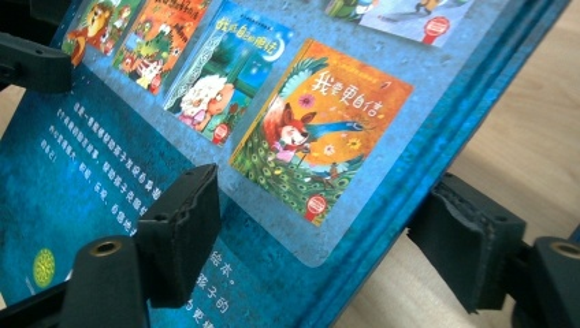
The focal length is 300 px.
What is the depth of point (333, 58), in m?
0.088
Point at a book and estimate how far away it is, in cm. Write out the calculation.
Location: (337, 100)
Opposite edges: (276, 197), (362, 63)
Size in the image = √((362 − 276)² + (197 − 63)²) = 159 px
Physical size ≈ 4.6 cm
Distance = focal length × physical size ÷ size in the image = 300 × 4.6 ÷ 159 = 8.7 cm
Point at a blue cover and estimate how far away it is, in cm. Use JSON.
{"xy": [97, 149], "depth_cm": 13.8}
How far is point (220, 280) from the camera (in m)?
0.093
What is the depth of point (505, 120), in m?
0.201
